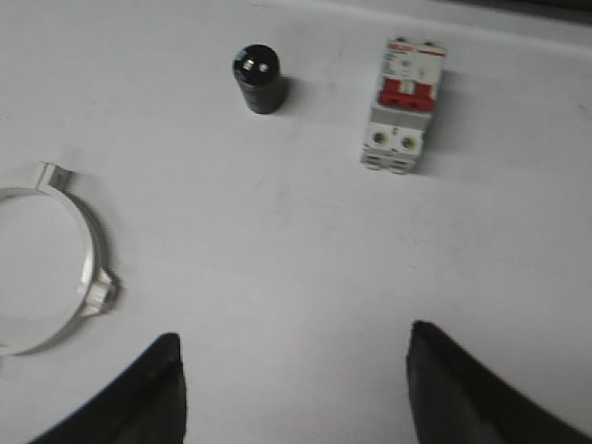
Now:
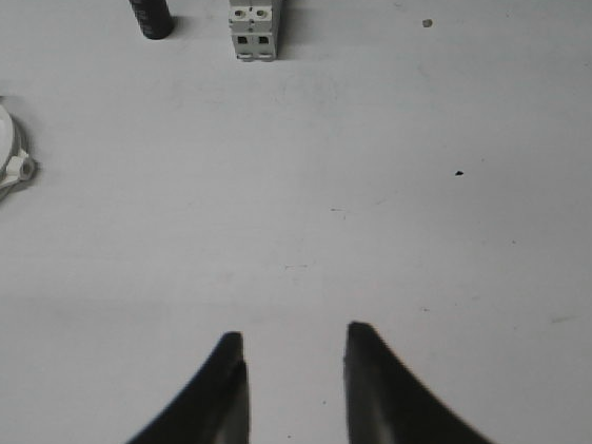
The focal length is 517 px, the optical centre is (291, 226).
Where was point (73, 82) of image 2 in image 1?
[159, 164]
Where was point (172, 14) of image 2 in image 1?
[285, 74]
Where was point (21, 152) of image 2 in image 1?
[102, 275]
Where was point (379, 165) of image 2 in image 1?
[518, 361]
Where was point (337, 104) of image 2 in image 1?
[478, 259]
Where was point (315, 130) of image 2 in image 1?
[446, 293]
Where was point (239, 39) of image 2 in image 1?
[370, 157]
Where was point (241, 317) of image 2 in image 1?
out of view
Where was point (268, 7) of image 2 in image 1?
[417, 132]
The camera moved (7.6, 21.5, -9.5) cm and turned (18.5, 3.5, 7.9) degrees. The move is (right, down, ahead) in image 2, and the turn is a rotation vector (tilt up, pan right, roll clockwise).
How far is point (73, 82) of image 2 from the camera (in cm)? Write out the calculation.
In image 1: (159, 164)
Lens distortion: small
Without the rotation = (159, 164) rotated by (-18.5, -3.5, -7.9) degrees = (126, 355)
Shift in y = 355 - 82 = 273 px
Pixels from centre = 355 - 226 = 129 px
Depth = (focal length × move down - pixels from centre × move ahead) / shift = (517 × 21.5 - 129 × (-9.5)) / 273 = (11115.5 - (-1225.5)) / 273 = 12341 / 273 = 45.2 cm
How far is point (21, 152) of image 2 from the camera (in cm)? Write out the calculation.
In image 1: (102, 275)
Lens distortion: small
Without the rotation = (102, 275) rotated by (-18.5, -3.5, -7.9) degrees = (66, 491)
Shift in y = 491 - 152 = 339 px
Pixels from centre = 491 - 226 = 265 px
Depth = (focal length × move down - pixels from centre × move ahead) / shift = (517 × 21.5 - 265 × (-9.5)) / 339 = (11115.5 - (-2517.5)) / 339 = 13633 / 339 = 40.2 cm
